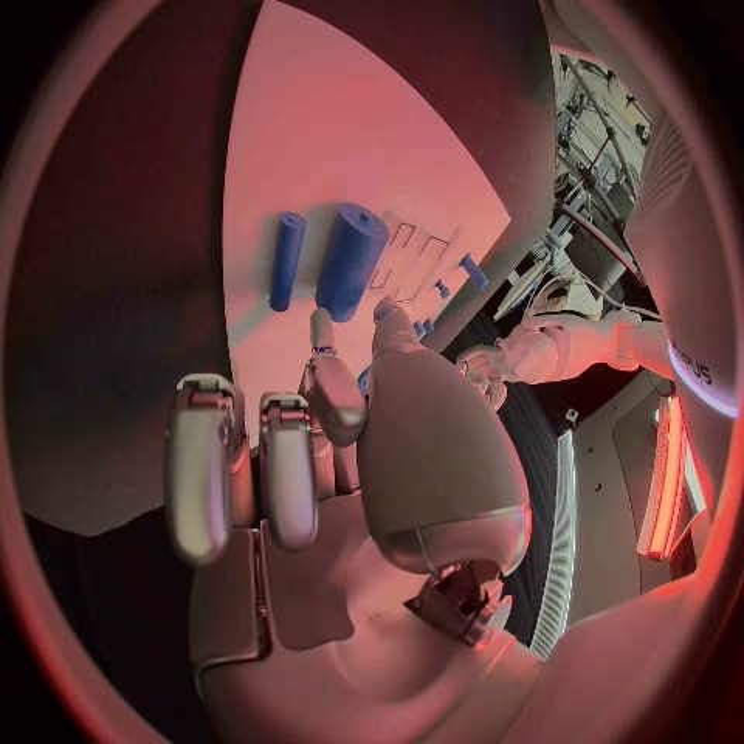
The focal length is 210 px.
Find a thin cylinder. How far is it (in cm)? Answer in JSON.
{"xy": [285, 258], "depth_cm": 9.9}
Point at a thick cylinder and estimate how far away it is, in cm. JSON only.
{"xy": [351, 258], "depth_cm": 11.0}
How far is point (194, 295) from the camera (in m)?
0.093
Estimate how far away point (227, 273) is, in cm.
9.7
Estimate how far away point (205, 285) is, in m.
0.094
